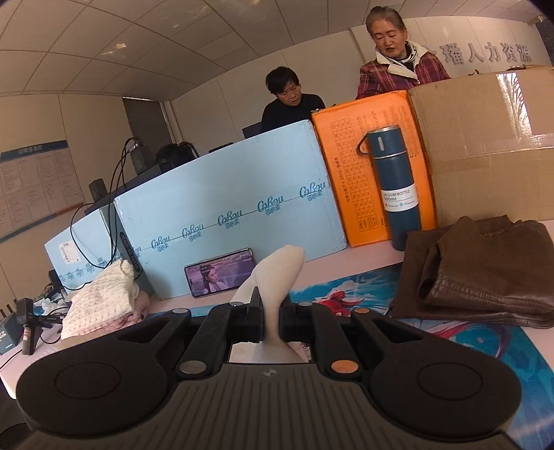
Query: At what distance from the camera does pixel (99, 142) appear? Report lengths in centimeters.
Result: about 254.9 cm
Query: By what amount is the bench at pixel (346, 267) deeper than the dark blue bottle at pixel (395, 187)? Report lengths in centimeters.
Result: about 6.2 cm
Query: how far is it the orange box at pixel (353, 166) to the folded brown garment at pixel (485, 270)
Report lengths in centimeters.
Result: about 32.1 cm
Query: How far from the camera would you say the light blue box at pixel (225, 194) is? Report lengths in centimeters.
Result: about 51.2 cm
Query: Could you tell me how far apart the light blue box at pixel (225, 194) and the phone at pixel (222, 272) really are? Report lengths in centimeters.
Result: about 16.5 cm
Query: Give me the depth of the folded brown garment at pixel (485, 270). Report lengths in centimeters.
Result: about 21.5 cm
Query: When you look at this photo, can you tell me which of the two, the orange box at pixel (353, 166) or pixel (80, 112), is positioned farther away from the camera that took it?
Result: pixel (80, 112)
